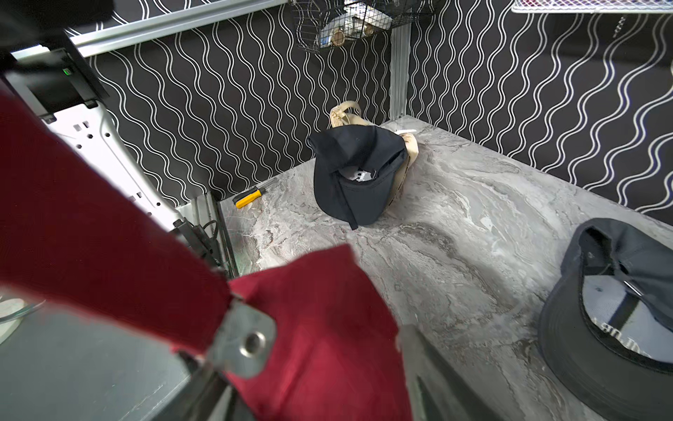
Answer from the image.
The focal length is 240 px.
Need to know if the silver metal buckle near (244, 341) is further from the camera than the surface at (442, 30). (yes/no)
No

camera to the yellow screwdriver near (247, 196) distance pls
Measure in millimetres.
Roughly 646 millimetres

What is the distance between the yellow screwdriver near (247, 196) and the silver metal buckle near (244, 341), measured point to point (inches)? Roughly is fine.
Roughly 24 inches

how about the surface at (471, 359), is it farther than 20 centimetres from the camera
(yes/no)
Yes

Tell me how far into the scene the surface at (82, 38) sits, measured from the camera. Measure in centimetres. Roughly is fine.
Roughly 43 centimetres

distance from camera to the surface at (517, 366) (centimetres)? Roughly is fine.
Roughly 31 centimetres

